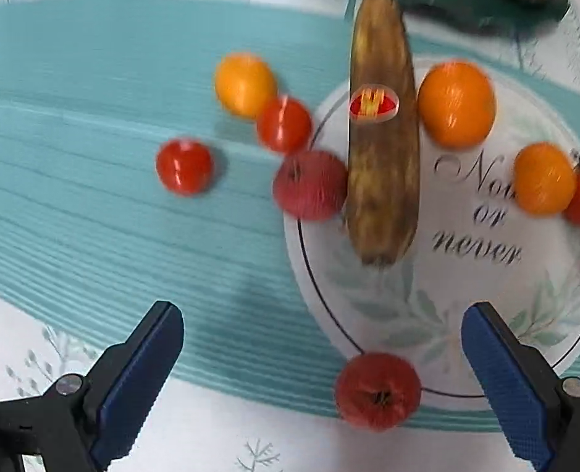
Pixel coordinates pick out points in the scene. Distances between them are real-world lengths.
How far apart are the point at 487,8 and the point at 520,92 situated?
7.4 centimetres

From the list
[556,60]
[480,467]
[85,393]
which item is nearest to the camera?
[85,393]

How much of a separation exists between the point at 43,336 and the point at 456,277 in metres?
0.216

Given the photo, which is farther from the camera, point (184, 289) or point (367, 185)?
point (184, 289)

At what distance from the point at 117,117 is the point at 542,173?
0.235 meters

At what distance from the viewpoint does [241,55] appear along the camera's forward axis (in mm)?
179

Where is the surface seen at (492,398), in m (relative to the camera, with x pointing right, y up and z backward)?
(0.054, -0.046, -0.087)

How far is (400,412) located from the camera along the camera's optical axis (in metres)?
0.135

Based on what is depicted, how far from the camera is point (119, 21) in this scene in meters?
0.223

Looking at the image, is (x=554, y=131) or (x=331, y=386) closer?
(x=331, y=386)

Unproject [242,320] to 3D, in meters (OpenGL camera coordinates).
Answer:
(-0.022, -0.039, -0.171)

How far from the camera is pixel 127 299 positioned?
17.2 cm

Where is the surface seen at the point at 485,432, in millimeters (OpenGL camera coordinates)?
(94, -100, -153)

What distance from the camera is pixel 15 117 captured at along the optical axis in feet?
0.663

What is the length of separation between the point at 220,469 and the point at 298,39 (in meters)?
0.242

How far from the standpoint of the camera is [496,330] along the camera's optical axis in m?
0.092

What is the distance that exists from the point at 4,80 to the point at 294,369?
28.7 cm

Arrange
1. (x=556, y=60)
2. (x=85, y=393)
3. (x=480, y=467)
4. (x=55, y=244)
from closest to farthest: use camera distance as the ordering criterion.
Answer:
(x=85, y=393), (x=480, y=467), (x=55, y=244), (x=556, y=60)

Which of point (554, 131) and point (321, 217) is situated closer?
point (321, 217)

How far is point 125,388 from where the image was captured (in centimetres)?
7.8

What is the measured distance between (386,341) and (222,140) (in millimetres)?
131

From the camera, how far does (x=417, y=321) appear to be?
0.169 meters

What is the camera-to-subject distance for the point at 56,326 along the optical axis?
16.8 centimetres
